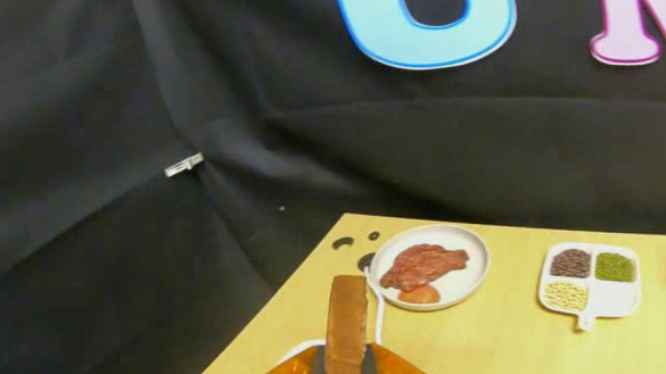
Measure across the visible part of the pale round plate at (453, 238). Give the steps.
Real span ≈ 20.5 cm
Edge pixels: (369, 267), (487, 267)
Apparent span = 487 − 369 = 118 px
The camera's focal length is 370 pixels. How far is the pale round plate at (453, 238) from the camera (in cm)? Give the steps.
Distance from the camera = focal length × real span ÷ apparent span = 370 × 20.5 ÷ 118 = 64.3 cm
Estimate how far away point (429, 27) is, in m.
0.543
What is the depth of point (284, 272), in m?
1.080
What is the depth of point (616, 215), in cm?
58.9
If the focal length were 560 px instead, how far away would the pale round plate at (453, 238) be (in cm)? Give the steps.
Distance from the camera = focal length × real span ÷ apparent span = 560 × 20.5 ÷ 118 = 97.3 cm
